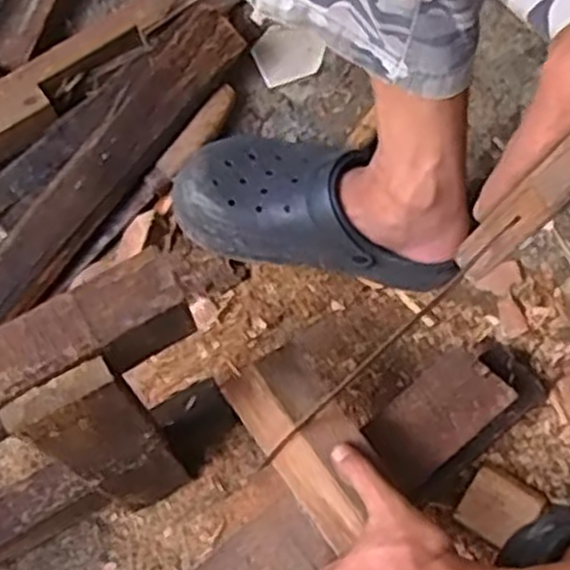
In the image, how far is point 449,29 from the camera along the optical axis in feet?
1.782

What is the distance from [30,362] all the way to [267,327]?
1.152 feet

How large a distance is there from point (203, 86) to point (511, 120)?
32.1 cm

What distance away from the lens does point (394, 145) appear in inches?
24.96

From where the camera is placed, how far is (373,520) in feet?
1.767

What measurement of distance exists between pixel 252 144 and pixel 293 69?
164mm

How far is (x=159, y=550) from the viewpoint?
705 mm

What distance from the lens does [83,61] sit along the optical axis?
2.754 ft

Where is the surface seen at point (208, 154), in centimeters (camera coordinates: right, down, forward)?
(-7.0, -12.0, 73.3)

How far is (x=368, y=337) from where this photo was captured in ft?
2.475

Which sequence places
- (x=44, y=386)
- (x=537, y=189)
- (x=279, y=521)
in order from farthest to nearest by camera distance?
(x=279, y=521)
(x=44, y=386)
(x=537, y=189)

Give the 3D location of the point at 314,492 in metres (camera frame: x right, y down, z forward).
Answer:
(0.021, 0.150, 0.580)

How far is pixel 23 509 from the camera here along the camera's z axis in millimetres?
653

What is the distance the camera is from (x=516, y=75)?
0.845 meters

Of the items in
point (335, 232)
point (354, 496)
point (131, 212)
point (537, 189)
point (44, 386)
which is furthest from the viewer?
point (131, 212)

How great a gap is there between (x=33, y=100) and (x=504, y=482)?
583 mm

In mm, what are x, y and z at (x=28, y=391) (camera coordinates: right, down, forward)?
(-135, 56, 425)

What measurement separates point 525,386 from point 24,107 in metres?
0.554

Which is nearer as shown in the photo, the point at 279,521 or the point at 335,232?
the point at 279,521

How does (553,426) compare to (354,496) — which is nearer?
(354,496)

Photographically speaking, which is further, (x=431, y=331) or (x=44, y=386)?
(x=431, y=331)

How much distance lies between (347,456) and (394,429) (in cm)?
8.9

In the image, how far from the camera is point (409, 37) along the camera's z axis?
54.4 centimetres
